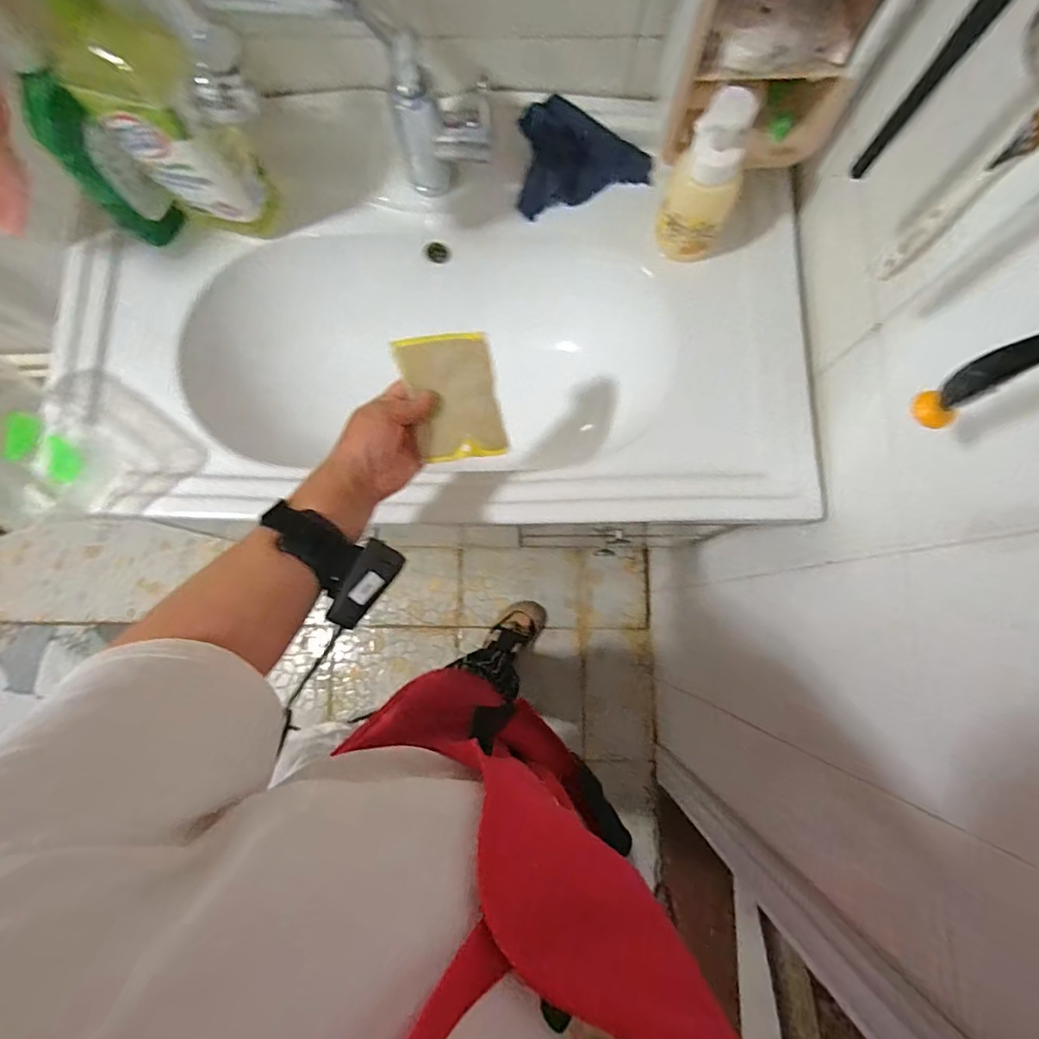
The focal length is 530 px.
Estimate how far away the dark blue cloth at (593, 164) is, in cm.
58.7
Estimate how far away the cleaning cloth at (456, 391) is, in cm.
46.9
